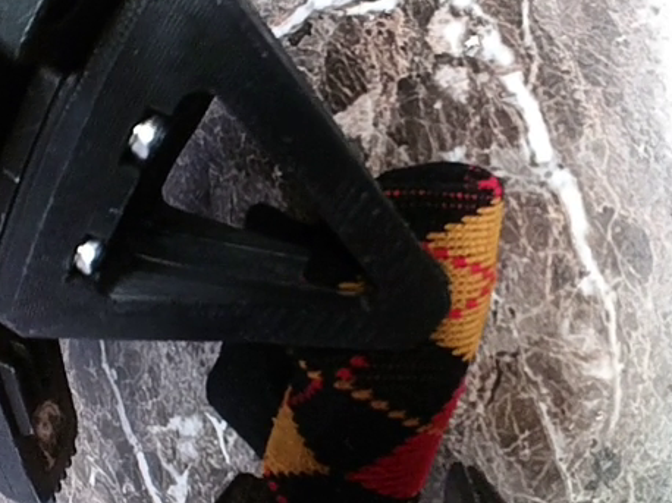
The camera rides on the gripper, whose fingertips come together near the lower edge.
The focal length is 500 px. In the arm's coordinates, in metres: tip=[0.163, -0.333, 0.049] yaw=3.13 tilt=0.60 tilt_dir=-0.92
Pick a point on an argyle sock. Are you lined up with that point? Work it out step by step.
Argyle sock: at (388, 402)
Where the gripper would land if lowered vertically: (357, 492)
Offset right in the image ≈ 0.006 m
Offset up in the image ≈ 0.020 m
Image right, in the arm's axes = (cos(yaw), sin(yaw)) = (cos(3.13), sin(3.13)) = (-1.000, 0.012)
Image up, in the arm's axes = (-sin(yaw), cos(yaw)) = (-0.012, -1.000)
Move = offset right × image right + offset up × image up = 0.006 × (-1.000, 0.012) + 0.020 × (-0.012, -1.000) = (-0.006, -0.020) m
Goal = tip + move = (0.163, -0.333) + (-0.006, -0.020) = (0.157, -0.353) m
Length of the move = √((-0.006)² + (-0.020)²) = 0.021 m
Lined up (within 0.02 m)? 0.021 ≥ 0.02, so no
